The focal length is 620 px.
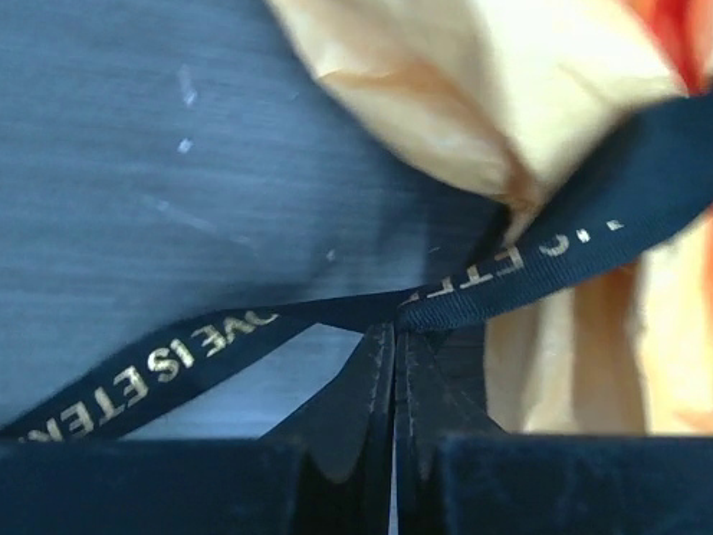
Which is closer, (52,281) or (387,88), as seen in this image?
(387,88)

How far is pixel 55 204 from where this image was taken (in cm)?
18.5

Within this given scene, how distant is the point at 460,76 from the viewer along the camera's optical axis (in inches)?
5.63

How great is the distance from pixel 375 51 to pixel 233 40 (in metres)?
0.056

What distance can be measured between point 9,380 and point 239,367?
0.211 feet

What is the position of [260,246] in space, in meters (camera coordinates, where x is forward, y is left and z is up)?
(0.200, 0.030, 0.007)

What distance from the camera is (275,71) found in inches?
7.76

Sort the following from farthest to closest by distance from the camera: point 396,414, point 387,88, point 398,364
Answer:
point 387,88 > point 398,364 > point 396,414

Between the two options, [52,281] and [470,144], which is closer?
[470,144]

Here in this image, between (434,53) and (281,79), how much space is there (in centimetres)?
6.9

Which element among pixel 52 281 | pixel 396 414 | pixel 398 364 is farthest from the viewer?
pixel 52 281

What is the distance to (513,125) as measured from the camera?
0.466 ft

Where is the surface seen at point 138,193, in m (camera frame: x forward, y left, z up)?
(0.190, 0.064, 0.022)

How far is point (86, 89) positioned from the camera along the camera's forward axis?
18.4 centimetres

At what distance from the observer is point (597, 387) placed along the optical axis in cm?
14.8

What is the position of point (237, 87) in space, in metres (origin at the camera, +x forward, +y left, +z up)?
(0.195, 0.036, 0.056)

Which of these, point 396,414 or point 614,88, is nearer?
point 396,414

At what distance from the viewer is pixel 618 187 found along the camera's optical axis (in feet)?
0.431

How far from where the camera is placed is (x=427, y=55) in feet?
0.478

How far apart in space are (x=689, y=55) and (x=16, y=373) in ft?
0.664

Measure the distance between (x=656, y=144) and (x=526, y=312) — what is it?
0.052m

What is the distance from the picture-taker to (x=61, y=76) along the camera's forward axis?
182mm

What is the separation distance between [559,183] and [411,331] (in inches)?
2.01
